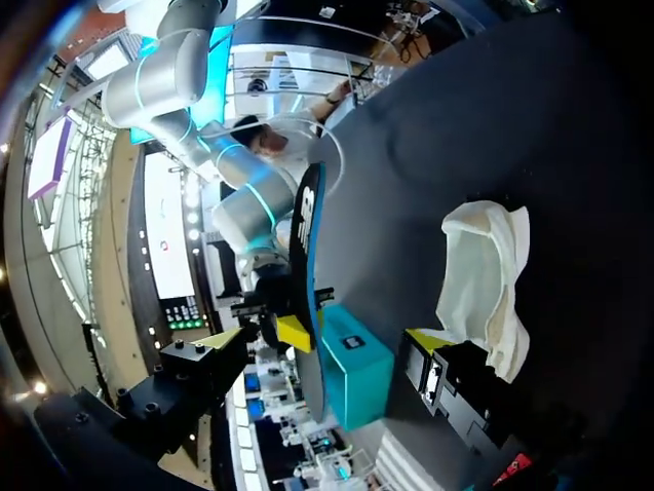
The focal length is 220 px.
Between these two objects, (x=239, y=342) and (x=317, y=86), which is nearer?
(x=239, y=342)

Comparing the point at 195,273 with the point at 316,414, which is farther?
the point at 195,273

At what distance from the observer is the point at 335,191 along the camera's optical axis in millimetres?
738

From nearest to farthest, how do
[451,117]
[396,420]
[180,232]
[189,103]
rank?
[189,103] → [451,117] → [396,420] → [180,232]

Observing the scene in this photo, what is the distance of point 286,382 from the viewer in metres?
4.498

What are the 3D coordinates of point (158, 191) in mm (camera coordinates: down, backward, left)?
(-1634, -4869, 4969)

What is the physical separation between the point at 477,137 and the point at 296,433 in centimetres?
574.8

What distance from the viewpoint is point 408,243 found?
42.2 cm

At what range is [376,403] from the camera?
1.632ft

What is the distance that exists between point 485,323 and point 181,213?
6919 millimetres

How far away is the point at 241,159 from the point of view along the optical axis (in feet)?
1.491

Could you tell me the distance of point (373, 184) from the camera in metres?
0.512

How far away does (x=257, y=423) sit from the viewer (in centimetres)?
388.0

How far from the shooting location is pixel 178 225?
5354 millimetres

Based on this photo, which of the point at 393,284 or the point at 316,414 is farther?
the point at 393,284

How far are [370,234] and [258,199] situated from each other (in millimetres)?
301

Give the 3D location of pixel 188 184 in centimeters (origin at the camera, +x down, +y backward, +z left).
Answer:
(-185.1, -535.7, 412.5)

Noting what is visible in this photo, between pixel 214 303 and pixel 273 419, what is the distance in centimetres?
401.9

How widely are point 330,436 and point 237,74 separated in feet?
23.018

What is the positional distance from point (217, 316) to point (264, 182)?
7248mm

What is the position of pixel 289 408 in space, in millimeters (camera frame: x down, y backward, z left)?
(4038, -4237, 936)

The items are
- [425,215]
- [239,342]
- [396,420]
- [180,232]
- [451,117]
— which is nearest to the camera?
[239,342]

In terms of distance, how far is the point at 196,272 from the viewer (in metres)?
5.817
